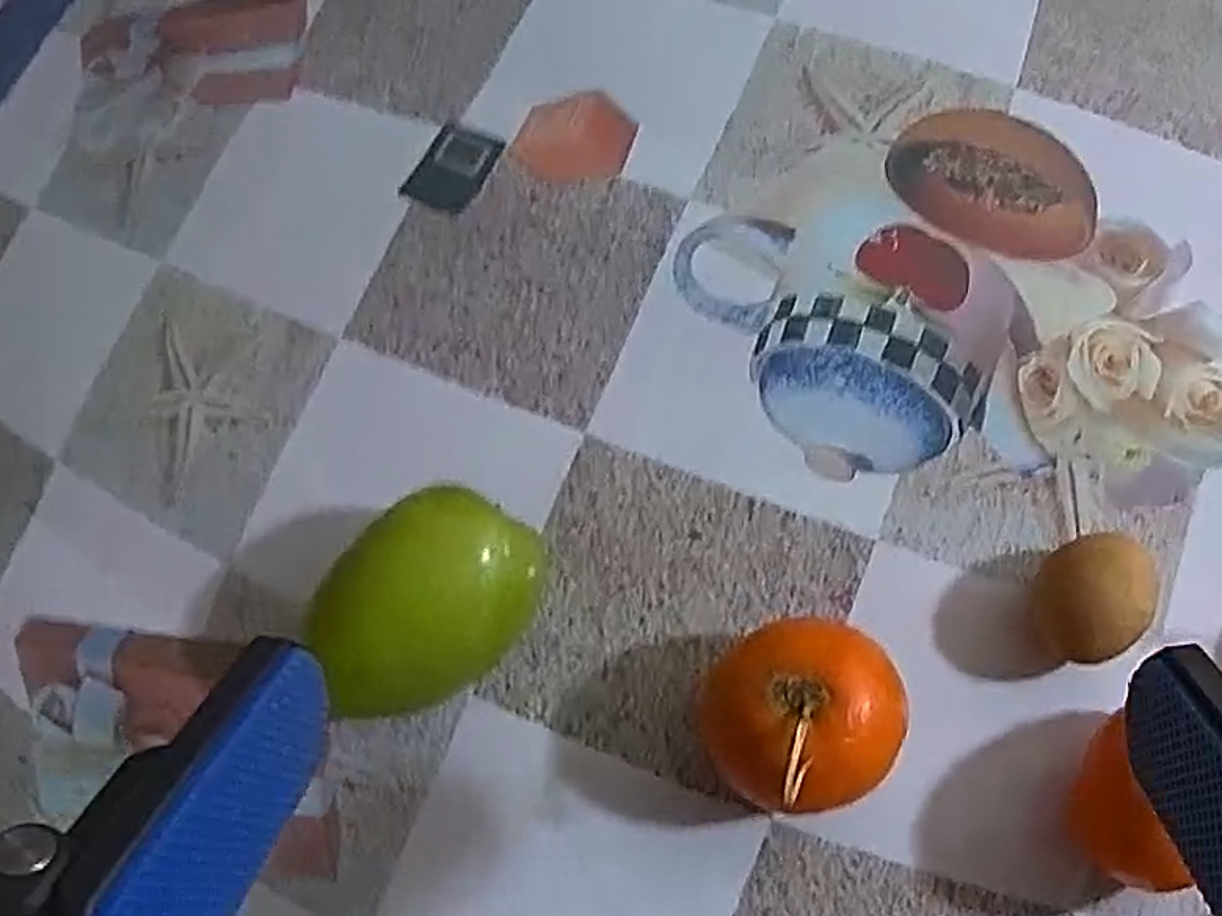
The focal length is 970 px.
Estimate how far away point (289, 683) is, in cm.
9.8
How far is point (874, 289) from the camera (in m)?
0.216
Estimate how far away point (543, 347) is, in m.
0.215
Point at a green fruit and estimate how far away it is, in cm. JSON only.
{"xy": [427, 599], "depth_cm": 16.3}
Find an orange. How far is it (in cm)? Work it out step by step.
Position in the image: (800, 706)
Opposite edges: (720, 771), (889, 659)
Apparent size = √((889 − 720)² + (771 − 659)²) = 203 px
Physical size ≈ 3.5 cm
Distance = focal length × physical size ÷ apparent size = 970 × 3.5 ÷ 203 = 16.7 cm
